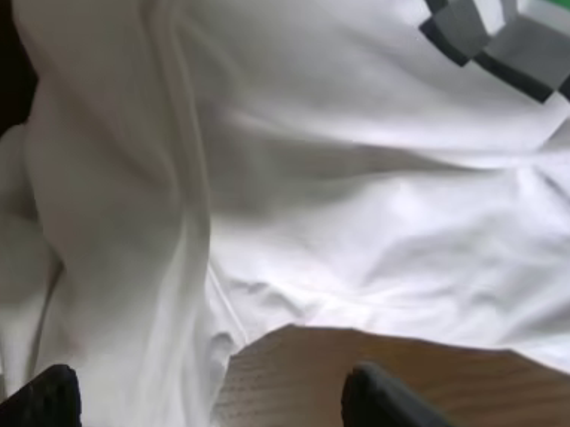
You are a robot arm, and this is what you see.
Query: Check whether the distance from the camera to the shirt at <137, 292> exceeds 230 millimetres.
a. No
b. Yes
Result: a
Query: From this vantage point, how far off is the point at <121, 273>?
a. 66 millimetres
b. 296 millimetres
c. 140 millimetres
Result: c
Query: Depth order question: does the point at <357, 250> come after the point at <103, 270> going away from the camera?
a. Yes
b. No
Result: a
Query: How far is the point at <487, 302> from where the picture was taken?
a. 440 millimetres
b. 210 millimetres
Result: b
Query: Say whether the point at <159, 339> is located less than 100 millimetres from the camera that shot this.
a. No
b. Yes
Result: a
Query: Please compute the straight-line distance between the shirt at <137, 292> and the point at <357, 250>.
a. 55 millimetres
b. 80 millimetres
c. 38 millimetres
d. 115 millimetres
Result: b
